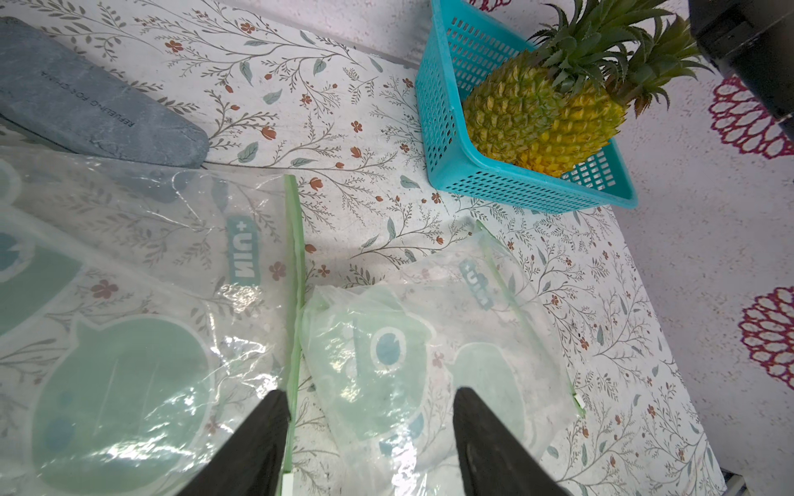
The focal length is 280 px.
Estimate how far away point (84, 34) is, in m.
0.27
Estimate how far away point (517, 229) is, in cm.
42.5
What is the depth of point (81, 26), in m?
0.27
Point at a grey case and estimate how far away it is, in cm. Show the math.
Pixel: (85, 108)
Edge pixels: (65, 149), (111, 74)
Apparent size = sqrt((111 - 65)^2 + (149 - 74)^2) = 88 px
Real size ≈ 7.3 cm
Depth = focal length * real size / apparent size = 280 * 7.3 / 88 = 23.2 cm
